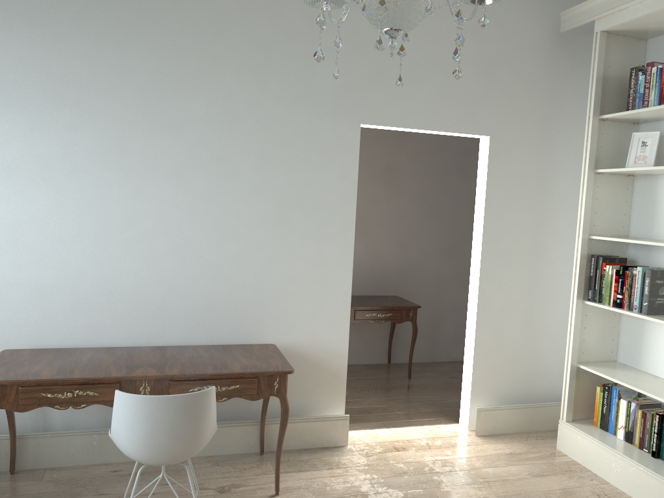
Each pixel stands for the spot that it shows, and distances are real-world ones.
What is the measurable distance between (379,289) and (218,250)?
237 centimetres

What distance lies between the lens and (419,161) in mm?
5423

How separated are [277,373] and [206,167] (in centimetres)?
125

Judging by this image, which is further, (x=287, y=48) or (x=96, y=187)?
(x=287, y=48)

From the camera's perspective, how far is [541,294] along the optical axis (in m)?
4.03

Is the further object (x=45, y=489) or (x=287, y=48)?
(x=287, y=48)

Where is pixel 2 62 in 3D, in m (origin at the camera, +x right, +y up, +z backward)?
(-1.69, 0.96, -2.95)

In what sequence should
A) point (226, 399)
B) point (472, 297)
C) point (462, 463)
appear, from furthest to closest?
point (472, 297)
point (462, 463)
point (226, 399)

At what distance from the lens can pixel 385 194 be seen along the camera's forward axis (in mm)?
5355

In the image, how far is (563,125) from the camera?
155 inches

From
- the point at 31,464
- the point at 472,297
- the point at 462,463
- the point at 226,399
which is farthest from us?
the point at 472,297

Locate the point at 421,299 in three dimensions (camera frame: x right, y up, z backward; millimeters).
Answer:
(862, -492, -5560)

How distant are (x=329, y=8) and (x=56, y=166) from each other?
6.67ft

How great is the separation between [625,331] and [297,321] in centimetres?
211

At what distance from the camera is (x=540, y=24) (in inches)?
151

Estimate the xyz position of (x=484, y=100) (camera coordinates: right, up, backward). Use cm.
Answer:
(99, 97, -376)

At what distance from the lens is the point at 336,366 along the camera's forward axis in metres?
3.64

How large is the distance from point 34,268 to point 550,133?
10.9ft

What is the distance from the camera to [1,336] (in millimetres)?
3072

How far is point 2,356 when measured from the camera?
286 centimetres

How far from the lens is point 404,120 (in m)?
3.61

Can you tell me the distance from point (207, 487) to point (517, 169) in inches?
108
